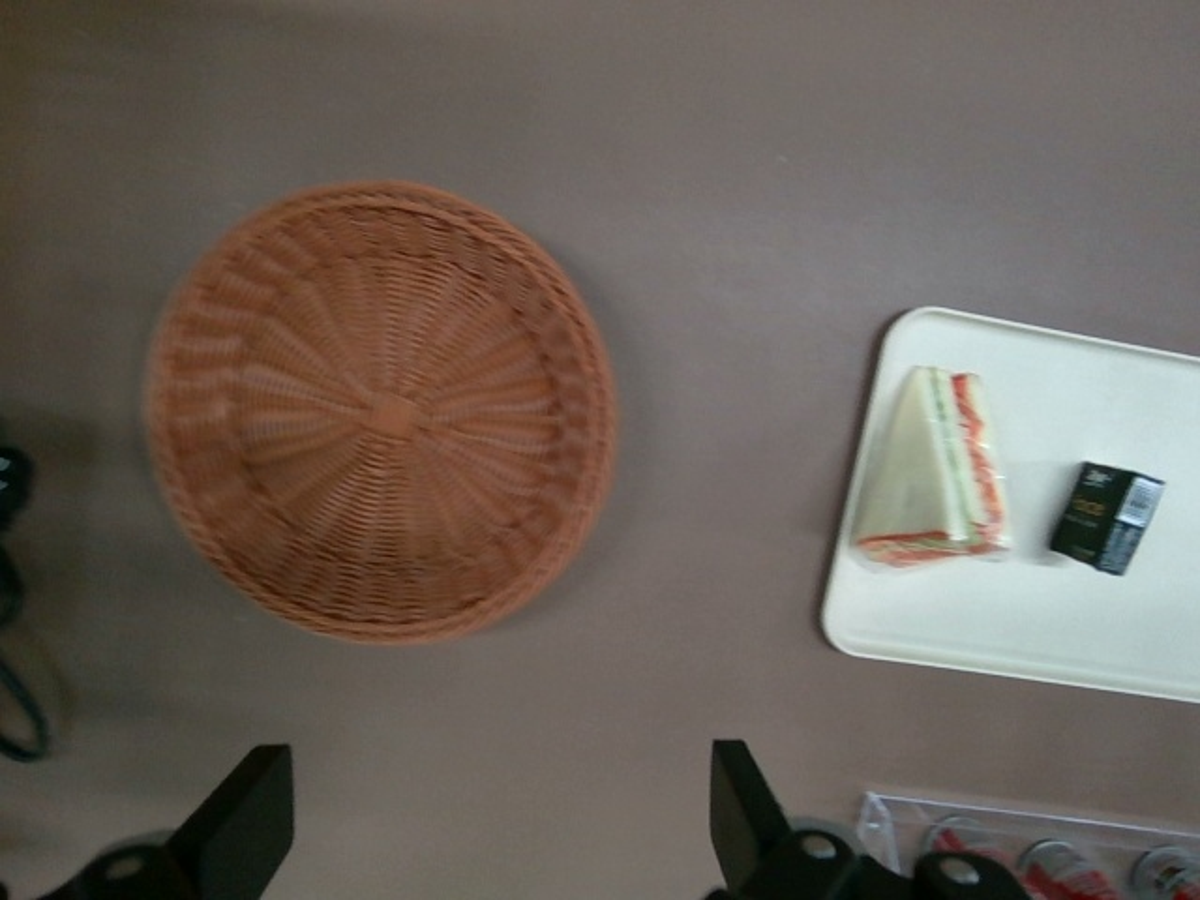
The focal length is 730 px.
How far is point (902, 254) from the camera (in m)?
0.52
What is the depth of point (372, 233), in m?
0.46
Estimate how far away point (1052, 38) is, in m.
0.50
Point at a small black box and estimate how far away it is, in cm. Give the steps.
Pixel: (1107, 518)
Edge pixels: (1086, 563), (1125, 471)
Size in the image = √((1125 - 1086)² + (563 - 471)²) = 100 px
True size ≈ 7.0 cm
Depth = focal length · true size / size in the image = 730 · 7.0 / 100 = 51.1 cm
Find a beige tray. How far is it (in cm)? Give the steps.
Pixel: (1050, 619)
Edge pixels: (1006, 675), (1053, 331)
Size in the image = √((1053 - 1006)² + (675 - 331)²) = 347 px
True size ≈ 26.8 cm
Depth = focal length · true size / size in the image = 730 · 26.8 / 347 = 56.4 cm
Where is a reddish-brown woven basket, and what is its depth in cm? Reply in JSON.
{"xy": [381, 407], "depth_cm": 49.6}
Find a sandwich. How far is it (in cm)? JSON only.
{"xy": [930, 480], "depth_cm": 47.3}
